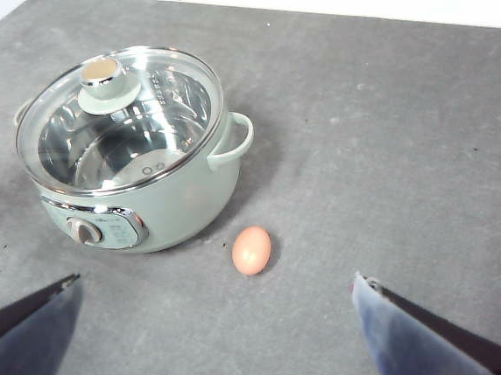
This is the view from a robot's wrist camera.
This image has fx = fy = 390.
between the egg at x=252, y=244 and the pot at x=130, y=153, the smaller one irl is the egg.
Since the pot at x=130, y=153 won't move, the egg at x=252, y=244 must go to the left in the image to meet it.
With the camera unmoved, the horizontal direction the lid at x=122, y=120 must move in to be centred is right.
Since the egg at x=252, y=244 won't move, the knob at x=83, y=232 must go to the right in the image to meet it.
Sliding the lid at x=122, y=120 over to the knob at x=83, y=232 would move it in the image in this vertical direction: down.
Sliding the lid at x=122, y=120 over to the egg at x=252, y=244 would move it in the image in this vertical direction: down.
The vertical direction in the picture that takes the pot at x=130, y=153 to the egg at x=252, y=244 is down.
